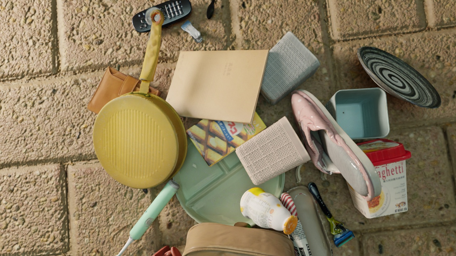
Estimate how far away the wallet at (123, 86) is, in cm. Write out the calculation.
Opposite edges: (106, 68), (159, 95)
Physical size ≈ 12.9 cm
Size in the image = √((159 − 106)² + (95 − 68)²) = 59 px
Focal length ≈ 330 px
Depth = focal length × physical size ÷ size in the image = 330 × 12.9 ÷ 59 = 72.2 cm
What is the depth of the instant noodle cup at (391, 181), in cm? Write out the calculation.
Opposite edges: (378, 138), (378, 217)
Physical size ≈ 14.9 cm
Size in the image = 217 − 138 = 79 px
Depth = focal length × physical size ÷ size in the image = 330 × 14.9 ÷ 79 = 62.2 cm
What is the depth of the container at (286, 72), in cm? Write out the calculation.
Opposite edges: (261, 93), (307, 48)
Physical size ≈ 13.0 cm
Size in the image = √((307 − 261)² + (93 − 48)²) = 64 px
Depth = focal length × physical size ÷ size in the image = 330 × 13.0 ÷ 64 = 67.0 cm
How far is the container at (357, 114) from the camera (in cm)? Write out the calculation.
Opposite edges: (325, 107), (387, 107)
Physical size ≈ 11.9 cm
Size in the image = 387 − 325 = 62 px
Depth = focal length × physical size ÷ size in the image = 330 × 11.9 ÷ 62 = 63.3 cm
